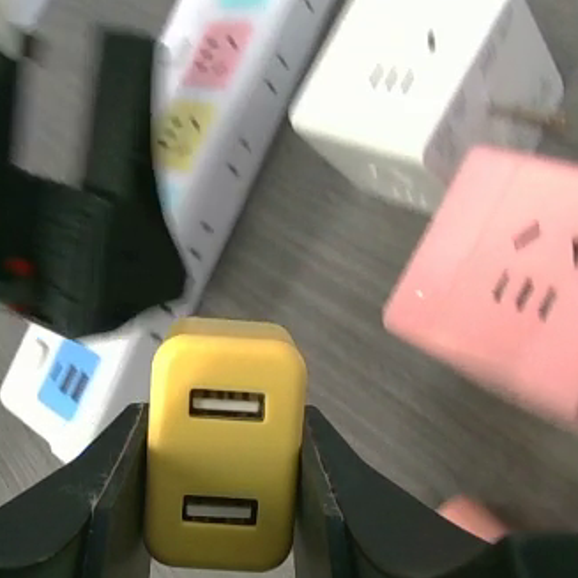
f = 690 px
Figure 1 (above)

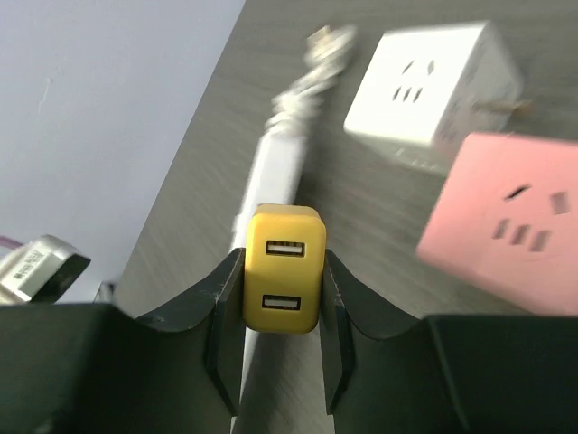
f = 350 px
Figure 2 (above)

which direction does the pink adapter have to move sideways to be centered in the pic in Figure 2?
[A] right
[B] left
B
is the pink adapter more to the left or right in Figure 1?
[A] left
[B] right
B
